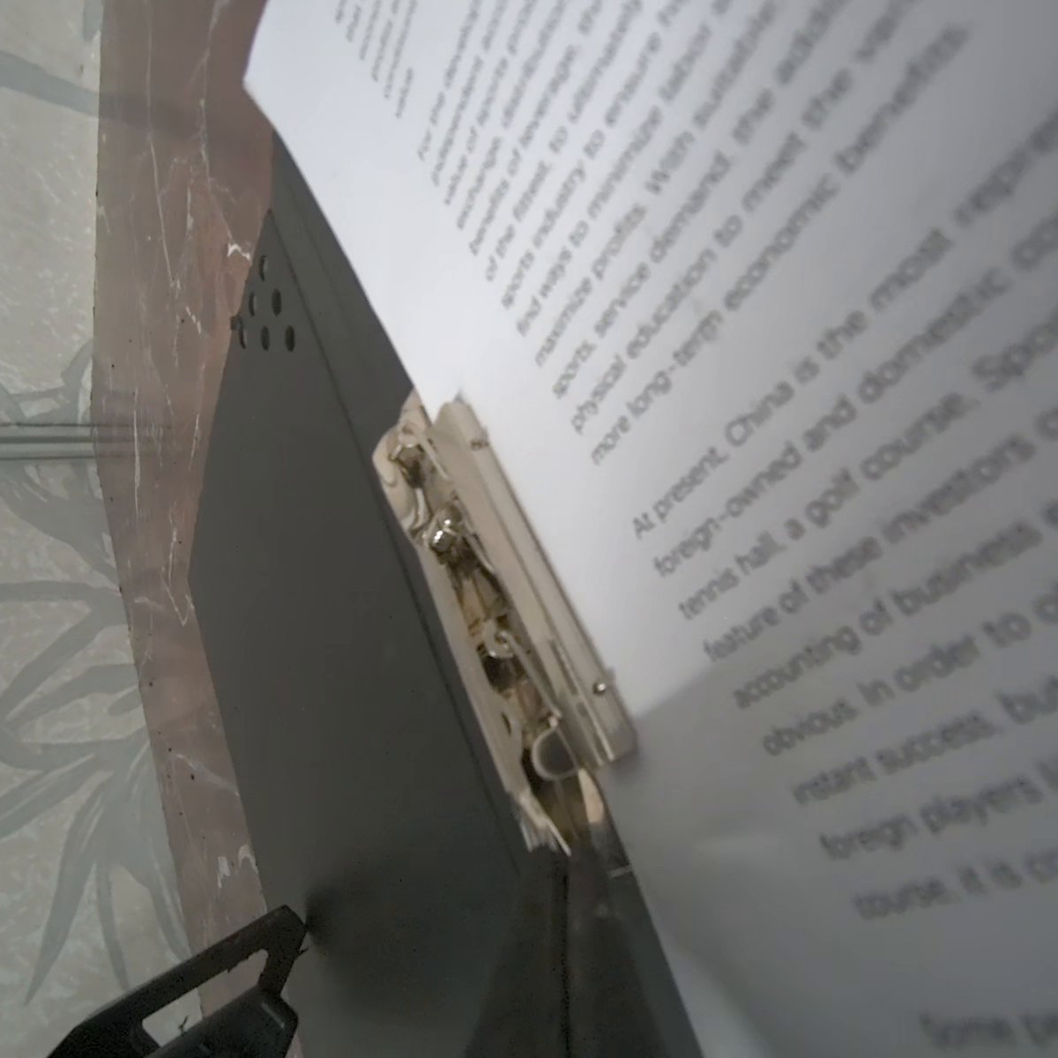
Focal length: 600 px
In real life, the shiny knurled metal clip located at (535, 677) is about 8 centimeters long.
The shiny knurled metal clip located at (535, 677) sits 11 centimeters from the camera.
